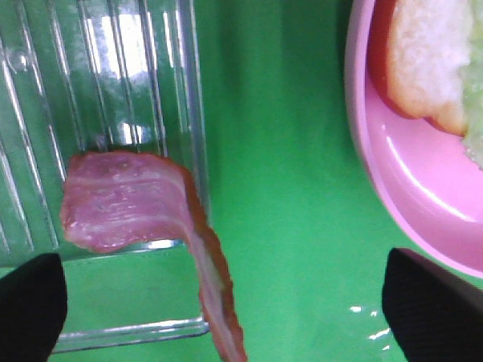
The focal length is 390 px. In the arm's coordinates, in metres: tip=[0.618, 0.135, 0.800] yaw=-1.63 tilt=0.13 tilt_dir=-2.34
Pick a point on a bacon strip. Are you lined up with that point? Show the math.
Bacon strip: pixel (125, 198)
Where the gripper would land: (224, 279)
Offset right in the picture ≈ -0.037 m
Offset up in the picture ≈ -0.006 m (measured parallel to the ground, though from here the point appears above the landing spot)
Picture right, in the arm's axes = (cos(yaw), sin(yaw)) = (cos(-1.63), sin(-1.63)) = (-0.059, -0.998)
Picture up, in the arm's axes = (-sin(yaw), cos(yaw)) = (0.998, -0.059)
Move = offset right × picture right + offset up × picture up = -0.037 × (-0.059, -0.998) + (-0.006) × (0.998, -0.059) = (-0.004, 0.037) m
New position = tip + move = (0.618, 0.135) + (-0.004, 0.037) = (0.614, 0.172) m
Length of the move = √((-0.004)² + 0.037²) = 0.037 m
Lined up (within 0.02 m)? 0.037 ≥ 0.02, so no
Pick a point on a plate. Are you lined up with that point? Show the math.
Plate: pixel (427, 182)
Where the gripper would land: (224, 279)
Offset right in the picture ≈ 0.099 m
Offset up in the picture ≈ 0.002 m
Picture right, in the arm's axes = (cos(yaw), sin(yaw)) = (cos(-1.63), sin(-1.63)) = (-0.059, -0.998)
Picture up, in the arm's axes = (-sin(yaw), cos(yaw)) = (0.998, -0.059)
Move = offset right × picture right + offset up × picture up = 0.099 × (-0.059, -0.998) + 0.002 × (0.998, -0.059) = (-0.004, -0.099) m
New position = tip + move = (0.618, 0.135) + (-0.004, -0.099) = (0.614, 0.036) m
Length of the move = √((-0.004)² + (-0.099)²) = 0.099 m
Lined up (within 0.02 m)? 0.099 ≥ 0.02, so no
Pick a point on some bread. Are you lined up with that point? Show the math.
Bread: pixel (420, 44)
Where the gripper would land: (224, 279)
Offset right in the picture ≈ 0.073 m
Offset up in the picture ≈ 0.062 m
Picture right, in the arm's axes = (cos(yaw), sin(yaw)) = (cos(-1.63), sin(-1.63)) = (-0.059, -0.998)
Picture up, in the arm's axes = (-sin(yaw), cos(yaw)) = (0.998, -0.059)
Move = offset right × picture right + offset up × picture up = 0.073 × (-0.059, -0.998) + 0.062 × (0.998, -0.059) = (0.058, -0.077) m
New position = tip + move = (0.618, 0.135) + (0.058, -0.077) = (0.676, 0.058) m
Length of the move = √(0.058² + (-0.077)²) = 0.096 m
Lined up (within 0.02 m)? 0.096 ≥ 0.02, so no
